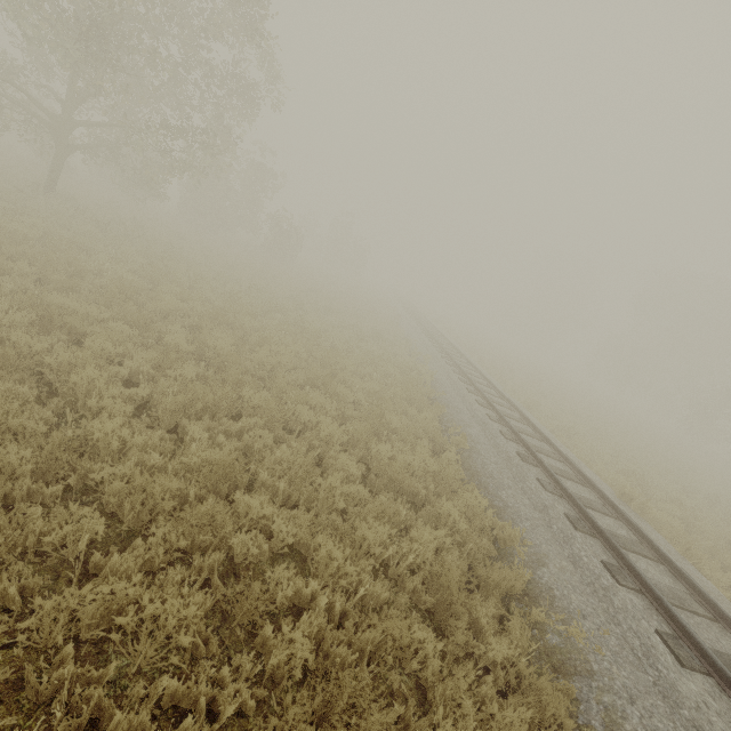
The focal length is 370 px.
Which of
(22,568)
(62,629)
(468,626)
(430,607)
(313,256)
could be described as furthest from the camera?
(313,256)

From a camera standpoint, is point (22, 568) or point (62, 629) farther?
point (22, 568)

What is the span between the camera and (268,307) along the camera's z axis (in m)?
14.0

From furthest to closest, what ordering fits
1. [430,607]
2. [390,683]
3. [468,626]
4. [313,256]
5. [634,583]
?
[313,256], [634,583], [430,607], [468,626], [390,683]

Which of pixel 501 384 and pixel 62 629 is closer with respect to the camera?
pixel 62 629

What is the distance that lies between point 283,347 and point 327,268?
34052 mm

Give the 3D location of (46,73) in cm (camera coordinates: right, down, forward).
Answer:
(-1367, -1249, 1565)

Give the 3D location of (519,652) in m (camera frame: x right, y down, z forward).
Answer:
(1.81, 3.38, 4.30)

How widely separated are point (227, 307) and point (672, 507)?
15822mm

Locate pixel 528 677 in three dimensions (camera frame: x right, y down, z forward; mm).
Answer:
(1861, 3572, 4180)

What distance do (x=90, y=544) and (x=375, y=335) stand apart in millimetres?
14051

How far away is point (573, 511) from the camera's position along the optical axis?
7.88 m

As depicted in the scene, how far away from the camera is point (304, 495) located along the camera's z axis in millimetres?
5266

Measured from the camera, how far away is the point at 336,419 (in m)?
8.64

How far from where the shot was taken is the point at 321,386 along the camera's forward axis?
891 centimetres

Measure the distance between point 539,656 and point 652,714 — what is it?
116cm

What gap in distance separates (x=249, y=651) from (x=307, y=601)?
0.74 meters

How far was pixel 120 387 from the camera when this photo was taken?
18.9 ft

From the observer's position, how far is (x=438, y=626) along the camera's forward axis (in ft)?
15.0

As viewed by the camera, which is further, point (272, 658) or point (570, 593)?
point (570, 593)

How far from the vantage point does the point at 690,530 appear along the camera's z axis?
1148 centimetres
